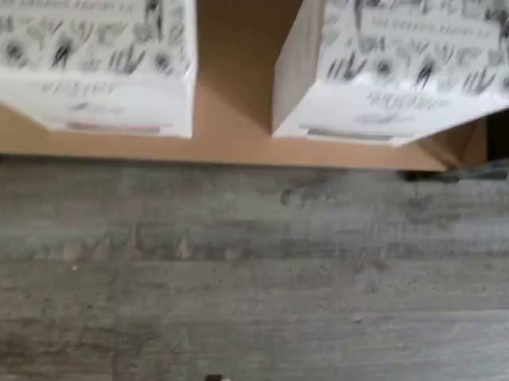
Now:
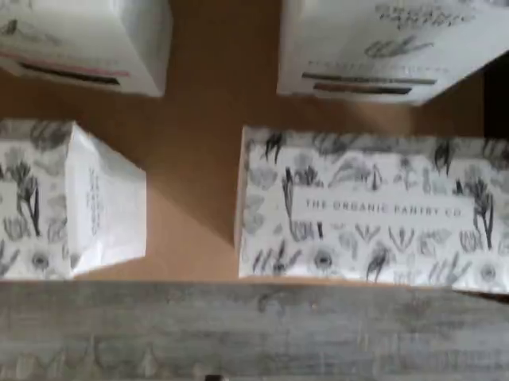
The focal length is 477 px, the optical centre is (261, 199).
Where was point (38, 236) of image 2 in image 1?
[161, 40]
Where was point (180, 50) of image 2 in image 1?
out of view
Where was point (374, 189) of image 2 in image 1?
[424, 12]
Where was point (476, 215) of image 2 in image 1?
[501, 37]
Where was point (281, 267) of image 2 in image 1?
[350, 74]
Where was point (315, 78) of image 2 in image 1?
out of view
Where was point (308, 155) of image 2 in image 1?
out of view
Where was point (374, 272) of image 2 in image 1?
[423, 80]
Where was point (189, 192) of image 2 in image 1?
[229, 82]
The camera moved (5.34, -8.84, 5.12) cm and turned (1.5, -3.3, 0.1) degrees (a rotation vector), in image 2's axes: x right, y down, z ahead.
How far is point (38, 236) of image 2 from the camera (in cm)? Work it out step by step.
Same point in image 1: (161, 40)
Lens distortion: small
With the camera's turn undone = (161, 40) rotated by (-1.5, 3.3, -0.1) degrees = (190, 55)
Shift in y = 55 − 236 = -181 px
Pixels from centre = 55 − 199 = -144 px
Depth = (focal length × move down − pixels from centre × move ahead) / shift = (477 × (-8.84) − (-144) × 5.12) / (-181) = (-4216.68 − (-737.28)) / (-181) = -3479.4 / (-181) = 19.2 cm
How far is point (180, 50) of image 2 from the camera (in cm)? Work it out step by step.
Same point in image 1: out of view, so can't triangulate
Depth ≈ 38.9 cm
